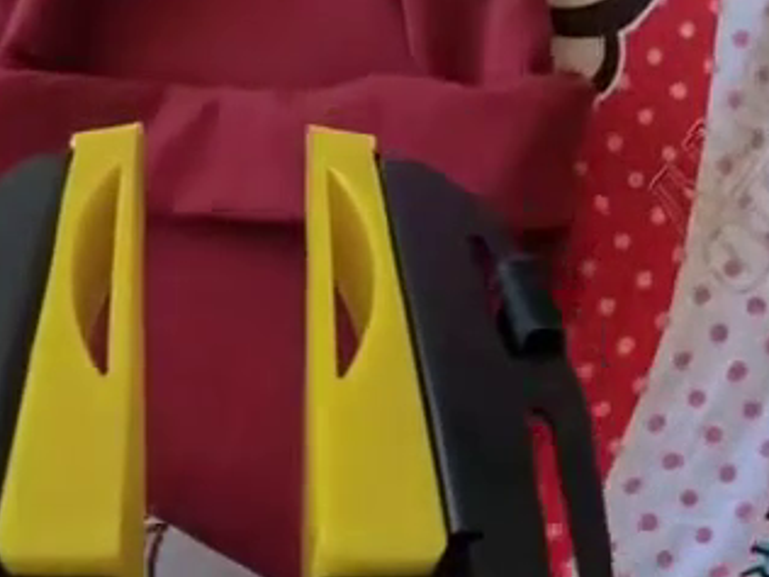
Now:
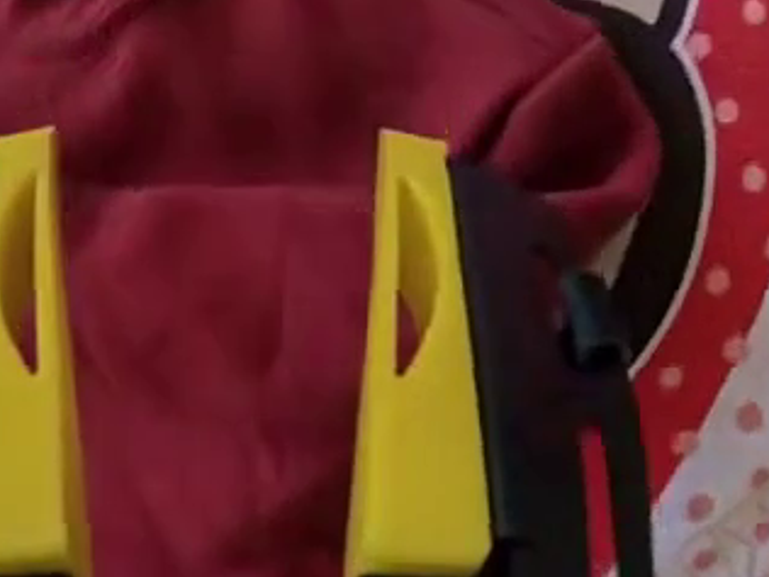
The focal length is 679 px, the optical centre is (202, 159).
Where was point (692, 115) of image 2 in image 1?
out of view
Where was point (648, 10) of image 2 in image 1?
out of view
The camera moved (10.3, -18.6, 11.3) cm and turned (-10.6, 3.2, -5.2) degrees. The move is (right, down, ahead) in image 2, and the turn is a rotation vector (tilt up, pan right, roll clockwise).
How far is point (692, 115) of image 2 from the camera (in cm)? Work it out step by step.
Match in image 1: out of view, so can't triangulate
Depth: about 16.7 cm
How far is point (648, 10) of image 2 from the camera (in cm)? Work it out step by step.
Match in image 1: out of view, so can't triangulate
Depth: about 17.4 cm
